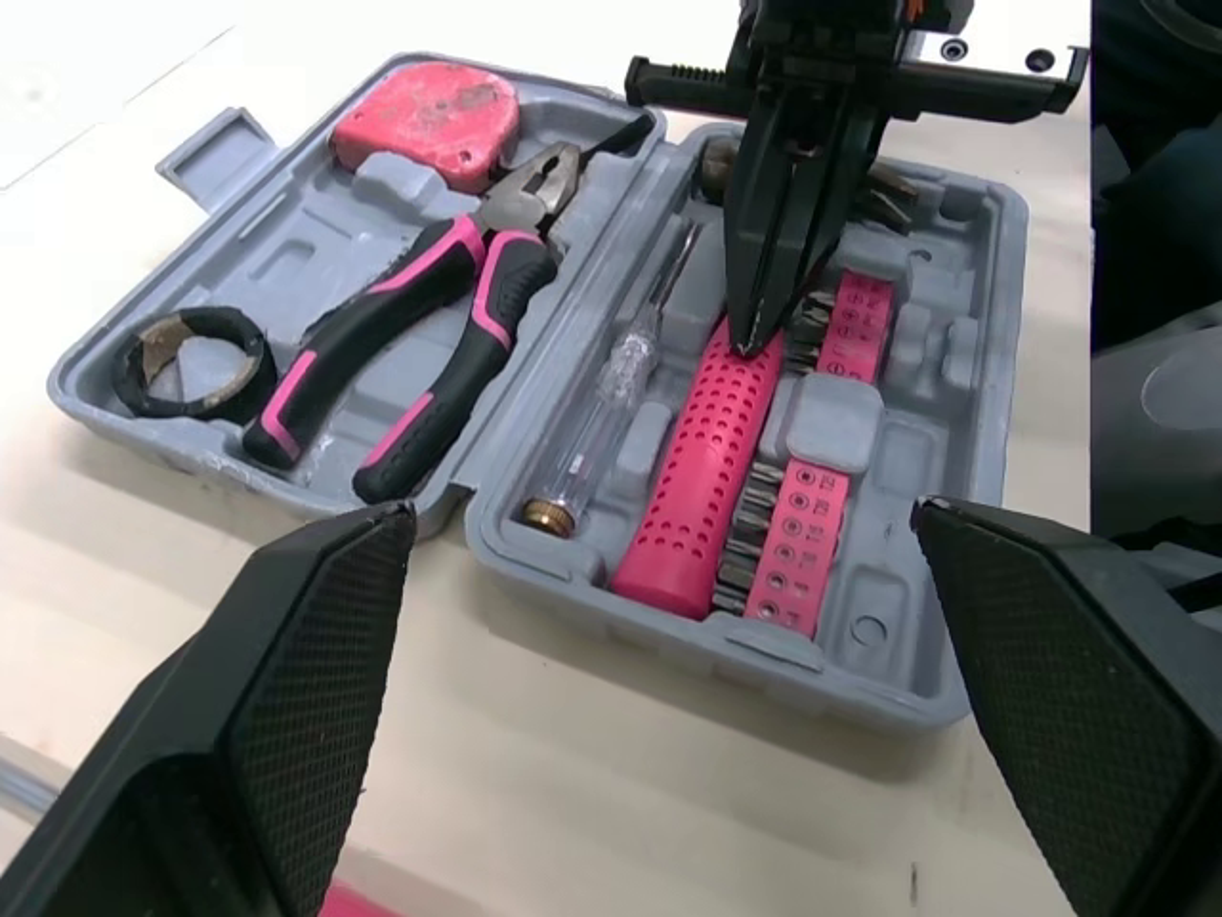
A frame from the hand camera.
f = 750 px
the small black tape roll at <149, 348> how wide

4.5 centimeters

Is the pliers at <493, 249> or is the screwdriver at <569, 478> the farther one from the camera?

the pliers

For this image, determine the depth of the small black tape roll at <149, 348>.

21.8 centimeters

